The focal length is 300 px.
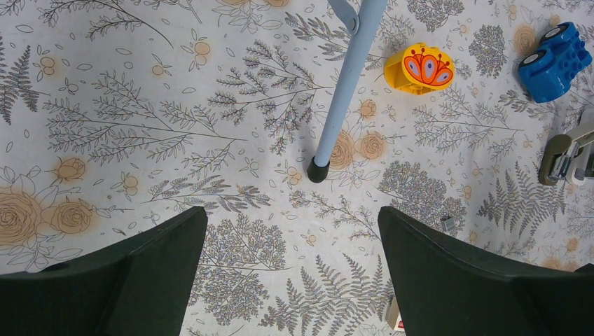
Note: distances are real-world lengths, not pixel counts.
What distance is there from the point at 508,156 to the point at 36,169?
0.49m

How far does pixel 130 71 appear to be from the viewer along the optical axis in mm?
249

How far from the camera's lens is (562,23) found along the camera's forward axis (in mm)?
369

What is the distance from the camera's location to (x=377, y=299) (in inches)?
13.19

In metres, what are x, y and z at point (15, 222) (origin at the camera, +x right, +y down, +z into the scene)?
(-0.221, 0.040, 0.233)

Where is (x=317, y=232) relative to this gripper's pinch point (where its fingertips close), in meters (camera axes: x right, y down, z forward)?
(0.022, 0.043, 0.159)

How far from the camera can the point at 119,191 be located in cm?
25.2

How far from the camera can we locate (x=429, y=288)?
9.4cm

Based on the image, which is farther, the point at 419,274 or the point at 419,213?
the point at 419,213

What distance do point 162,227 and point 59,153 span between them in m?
0.19

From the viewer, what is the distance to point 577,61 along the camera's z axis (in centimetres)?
35.9

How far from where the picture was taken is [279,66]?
0.28 meters

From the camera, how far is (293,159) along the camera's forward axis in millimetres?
295

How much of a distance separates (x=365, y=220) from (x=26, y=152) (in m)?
0.30

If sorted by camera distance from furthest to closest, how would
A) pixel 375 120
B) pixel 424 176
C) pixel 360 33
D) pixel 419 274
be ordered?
pixel 424 176, pixel 375 120, pixel 360 33, pixel 419 274

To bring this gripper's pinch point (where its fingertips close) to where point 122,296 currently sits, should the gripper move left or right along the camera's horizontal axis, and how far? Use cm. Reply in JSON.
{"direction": "left", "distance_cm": 4.3}

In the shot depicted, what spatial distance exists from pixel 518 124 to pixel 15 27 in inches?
20.40

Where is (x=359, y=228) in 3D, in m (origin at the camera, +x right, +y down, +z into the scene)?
(0.065, 0.061, 0.322)

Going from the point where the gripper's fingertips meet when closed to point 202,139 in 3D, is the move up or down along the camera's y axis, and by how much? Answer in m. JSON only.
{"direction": "up", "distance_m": 0.047}

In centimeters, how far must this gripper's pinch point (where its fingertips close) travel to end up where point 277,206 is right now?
14.6

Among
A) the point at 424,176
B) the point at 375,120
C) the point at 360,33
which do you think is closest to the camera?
the point at 360,33

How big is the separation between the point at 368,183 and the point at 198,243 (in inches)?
8.72

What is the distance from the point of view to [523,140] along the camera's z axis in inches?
15.08

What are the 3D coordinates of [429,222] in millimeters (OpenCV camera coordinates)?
(151, 60, 348)

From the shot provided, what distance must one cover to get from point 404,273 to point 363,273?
0.744 ft

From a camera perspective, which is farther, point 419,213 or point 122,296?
point 419,213

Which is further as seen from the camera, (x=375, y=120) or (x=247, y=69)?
(x=375, y=120)
